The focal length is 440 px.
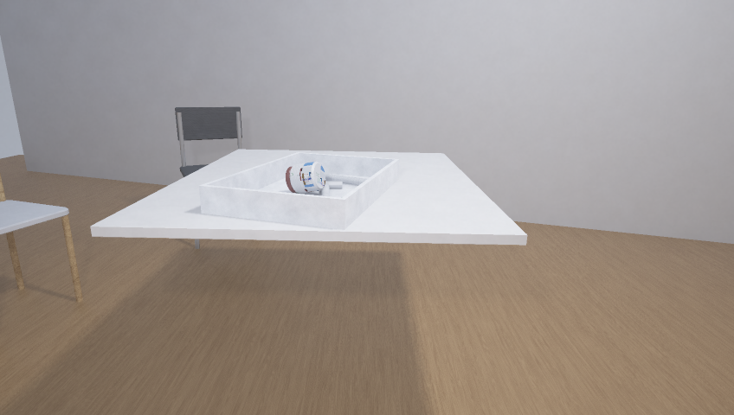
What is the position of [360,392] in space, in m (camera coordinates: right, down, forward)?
(-0.023, 0.642, 1.528)

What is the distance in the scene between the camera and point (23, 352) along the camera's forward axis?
1.709 metres

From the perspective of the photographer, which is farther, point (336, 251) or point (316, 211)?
point (336, 251)

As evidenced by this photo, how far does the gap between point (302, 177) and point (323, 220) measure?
0.266 m

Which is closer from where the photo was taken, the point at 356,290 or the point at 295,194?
the point at 295,194

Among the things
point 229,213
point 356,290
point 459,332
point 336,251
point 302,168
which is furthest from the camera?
point 336,251

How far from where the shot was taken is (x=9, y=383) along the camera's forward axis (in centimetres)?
153.6

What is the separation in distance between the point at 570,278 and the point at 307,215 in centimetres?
192.4

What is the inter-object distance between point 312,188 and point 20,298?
5.862ft

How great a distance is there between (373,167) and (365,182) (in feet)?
1.346

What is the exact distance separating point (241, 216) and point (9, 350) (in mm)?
1340

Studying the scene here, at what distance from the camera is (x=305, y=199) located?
1.061 m

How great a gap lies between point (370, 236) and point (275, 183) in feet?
1.852

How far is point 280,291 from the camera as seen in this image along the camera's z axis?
88.09 inches

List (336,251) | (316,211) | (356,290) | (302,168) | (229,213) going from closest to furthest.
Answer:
(316,211)
(229,213)
(302,168)
(356,290)
(336,251)

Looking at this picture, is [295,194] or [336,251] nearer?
[295,194]

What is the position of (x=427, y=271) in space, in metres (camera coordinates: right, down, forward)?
(0.343, 0.368, 2.507)

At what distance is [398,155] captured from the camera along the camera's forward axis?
7.016 feet

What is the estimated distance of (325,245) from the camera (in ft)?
9.411

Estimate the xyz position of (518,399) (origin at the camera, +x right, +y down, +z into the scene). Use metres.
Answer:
(0.519, 0.659, 1.510)

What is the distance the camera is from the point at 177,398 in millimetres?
1482

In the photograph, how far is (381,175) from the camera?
135.1 centimetres

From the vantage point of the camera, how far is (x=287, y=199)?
1075 millimetres
